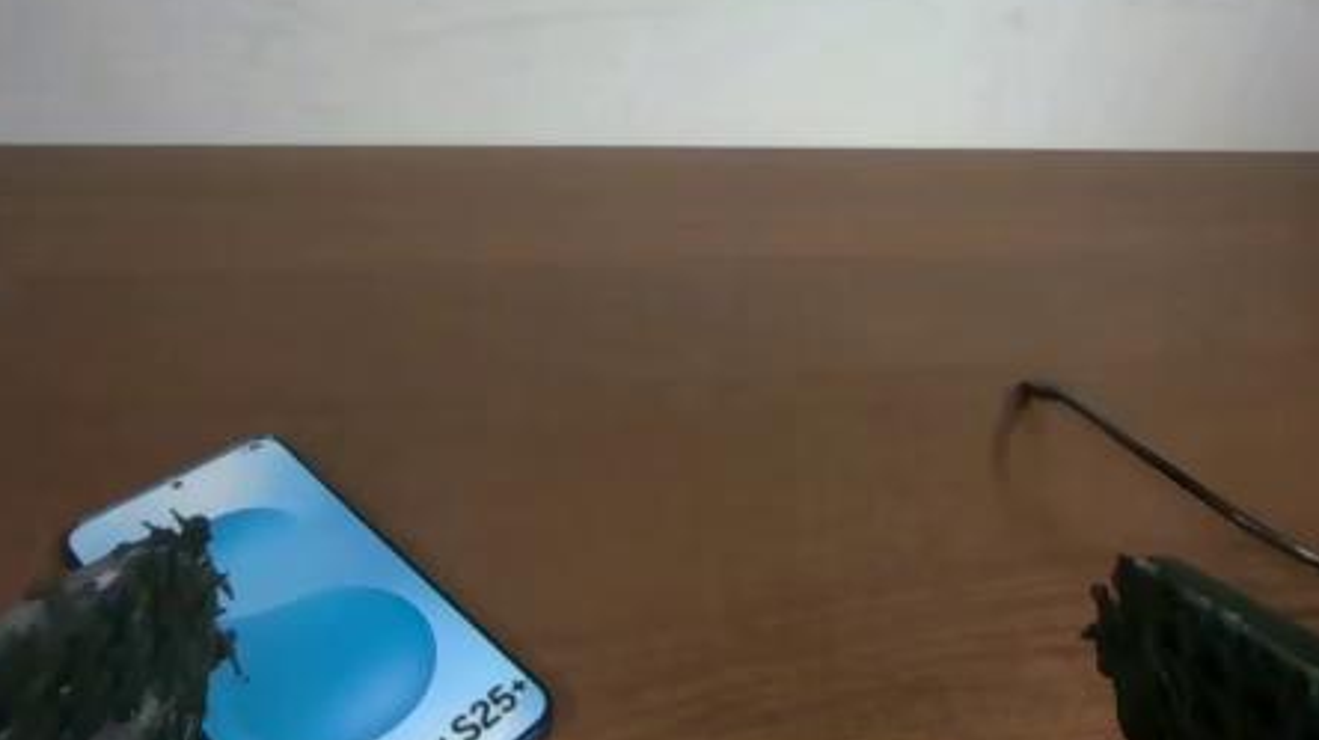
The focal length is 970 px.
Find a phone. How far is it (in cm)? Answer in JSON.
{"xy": [375, 699], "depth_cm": 27.1}
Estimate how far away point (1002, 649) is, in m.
0.315
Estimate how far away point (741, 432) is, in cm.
40.1
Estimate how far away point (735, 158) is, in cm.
65.0
